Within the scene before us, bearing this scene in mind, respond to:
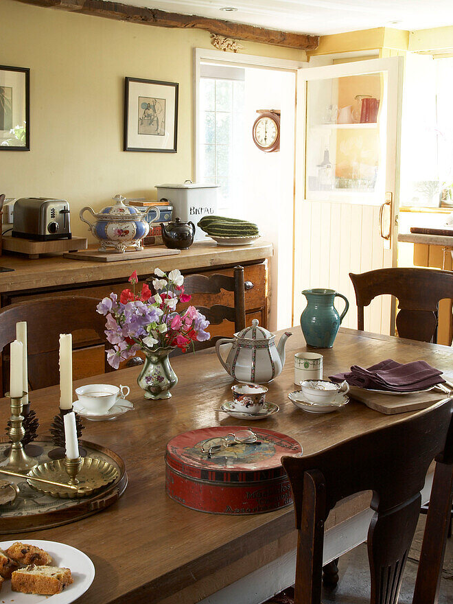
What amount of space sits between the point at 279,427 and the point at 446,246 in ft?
10.00

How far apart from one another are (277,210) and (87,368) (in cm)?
271

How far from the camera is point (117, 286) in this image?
10.9ft

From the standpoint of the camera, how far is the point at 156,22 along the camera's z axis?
159 inches

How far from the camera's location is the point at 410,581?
2.32 meters

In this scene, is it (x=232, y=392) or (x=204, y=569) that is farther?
(x=232, y=392)

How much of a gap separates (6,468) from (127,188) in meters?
2.98

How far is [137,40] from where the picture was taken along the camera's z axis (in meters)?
4.03

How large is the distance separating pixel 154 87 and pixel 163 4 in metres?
0.45

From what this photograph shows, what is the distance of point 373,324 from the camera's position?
4.81 metres

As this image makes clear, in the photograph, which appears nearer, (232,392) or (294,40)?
(232,392)

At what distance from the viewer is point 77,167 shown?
3845mm

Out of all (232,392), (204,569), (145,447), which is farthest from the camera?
(232,392)

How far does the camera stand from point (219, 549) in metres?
1.05

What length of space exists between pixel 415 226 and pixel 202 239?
1.53 m

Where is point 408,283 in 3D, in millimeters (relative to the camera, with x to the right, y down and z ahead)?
(647, -65, 2577)

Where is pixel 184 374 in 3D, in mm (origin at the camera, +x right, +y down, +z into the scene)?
(-113, 198, 1969)

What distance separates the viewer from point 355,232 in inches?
188

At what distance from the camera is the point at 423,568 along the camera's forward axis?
1202 mm

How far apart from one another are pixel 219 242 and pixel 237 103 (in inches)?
90.2

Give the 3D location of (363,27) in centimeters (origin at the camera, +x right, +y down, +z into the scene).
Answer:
(88, -176, 470)

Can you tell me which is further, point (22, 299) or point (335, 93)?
point (335, 93)

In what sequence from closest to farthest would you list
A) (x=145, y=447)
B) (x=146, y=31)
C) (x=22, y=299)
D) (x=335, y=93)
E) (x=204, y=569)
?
(x=204, y=569) → (x=145, y=447) → (x=22, y=299) → (x=146, y=31) → (x=335, y=93)
